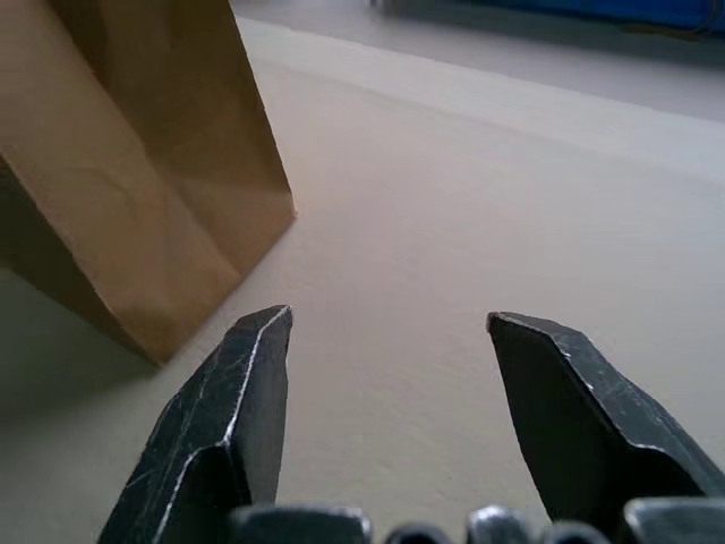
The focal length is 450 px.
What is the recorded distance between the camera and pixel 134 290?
0.17m

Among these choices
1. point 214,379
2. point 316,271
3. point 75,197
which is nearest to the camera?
point 214,379

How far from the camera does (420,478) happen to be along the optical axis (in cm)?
14.9

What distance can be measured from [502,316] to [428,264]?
4.71 inches

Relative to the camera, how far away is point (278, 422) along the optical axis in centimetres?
8.1

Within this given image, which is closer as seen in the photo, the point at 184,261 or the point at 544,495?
the point at 544,495

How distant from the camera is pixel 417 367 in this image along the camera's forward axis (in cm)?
17.8

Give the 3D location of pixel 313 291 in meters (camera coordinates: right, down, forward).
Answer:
(-0.021, 0.010, 0.213)

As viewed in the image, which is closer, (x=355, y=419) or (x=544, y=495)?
(x=544, y=495)

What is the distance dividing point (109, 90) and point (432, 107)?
204 mm

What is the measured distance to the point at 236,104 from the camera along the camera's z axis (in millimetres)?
186

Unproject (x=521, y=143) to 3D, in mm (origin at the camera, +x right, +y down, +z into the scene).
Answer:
(98, -76, 267)

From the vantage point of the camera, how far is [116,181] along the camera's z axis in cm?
15.3

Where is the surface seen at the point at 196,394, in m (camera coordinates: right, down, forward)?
(-0.024, 0.018, 0.066)

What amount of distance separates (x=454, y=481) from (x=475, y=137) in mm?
201

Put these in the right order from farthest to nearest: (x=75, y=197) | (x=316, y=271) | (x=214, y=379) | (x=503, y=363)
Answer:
(x=316, y=271) → (x=75, y=197) → (x=503, y=363) → (x=214, y=379)

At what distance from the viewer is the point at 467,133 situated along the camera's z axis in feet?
0.90

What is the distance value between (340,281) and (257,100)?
3.51 inches

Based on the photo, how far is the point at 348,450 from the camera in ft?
0.52

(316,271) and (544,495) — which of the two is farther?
(316,271)

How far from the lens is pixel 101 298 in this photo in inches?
6.23

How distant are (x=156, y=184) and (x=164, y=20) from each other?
0.06 metres

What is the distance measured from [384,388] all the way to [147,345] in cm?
9.8
